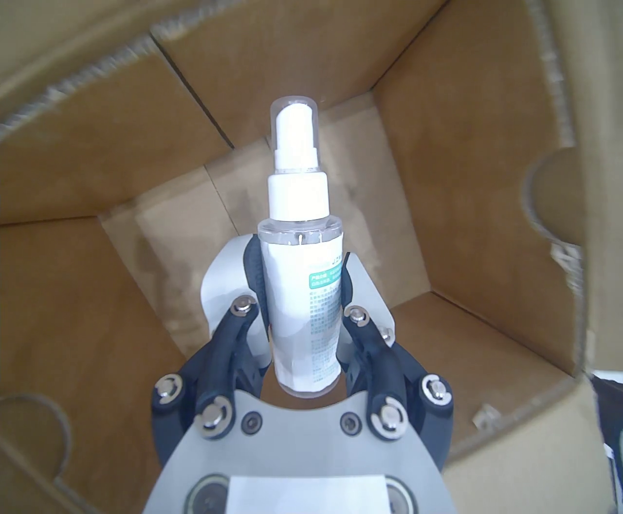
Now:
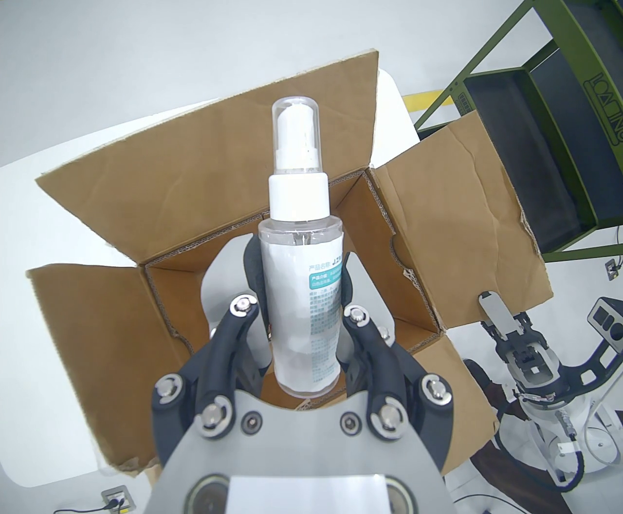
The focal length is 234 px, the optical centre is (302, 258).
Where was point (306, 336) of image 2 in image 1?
moved
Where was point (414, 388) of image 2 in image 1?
on the gripper
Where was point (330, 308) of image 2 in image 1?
moved
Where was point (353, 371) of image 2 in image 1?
on the gripper
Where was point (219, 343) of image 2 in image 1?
on the gripper
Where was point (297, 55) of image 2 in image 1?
out of view
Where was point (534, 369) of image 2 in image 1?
out of view
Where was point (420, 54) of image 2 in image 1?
out of view
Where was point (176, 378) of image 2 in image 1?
on the gripper
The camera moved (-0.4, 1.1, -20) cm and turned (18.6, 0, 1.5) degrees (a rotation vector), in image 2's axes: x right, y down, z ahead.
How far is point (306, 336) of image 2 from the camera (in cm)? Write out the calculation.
Match in image 1: it moved, so can't triangulate
Depth by eye ≈ 11.4 cm
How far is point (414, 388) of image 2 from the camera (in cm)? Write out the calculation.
Match in image 1: it moves with the camera, so can't triangulate
Depth by eye ≈ 7.2 cm
